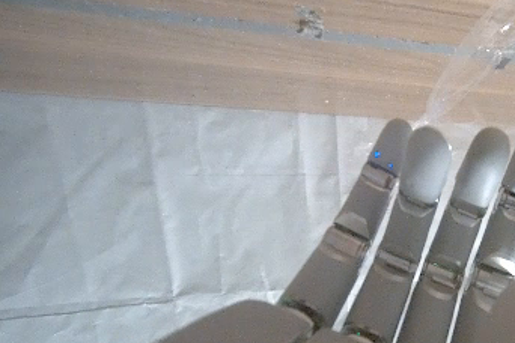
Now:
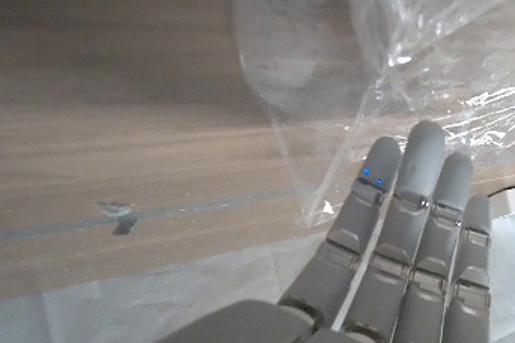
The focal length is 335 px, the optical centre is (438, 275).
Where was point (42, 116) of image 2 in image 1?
out of view
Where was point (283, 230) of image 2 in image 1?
[512, 113]
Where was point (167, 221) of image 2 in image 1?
[500, 71]
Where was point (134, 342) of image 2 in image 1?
hidden
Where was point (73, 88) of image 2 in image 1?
out of view
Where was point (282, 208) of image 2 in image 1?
out of view
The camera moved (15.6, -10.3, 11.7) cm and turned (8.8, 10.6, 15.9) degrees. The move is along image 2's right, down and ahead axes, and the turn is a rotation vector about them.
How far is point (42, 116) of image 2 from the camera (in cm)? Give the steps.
In image 1: out of view, so can't triangulate
Depth: about 10.7 cm
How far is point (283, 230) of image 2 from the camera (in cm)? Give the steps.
In image 1: (512, 113)
Lens distortion: small, but non-square pixels can throw off triangulation
Depth: about 42.3 cm
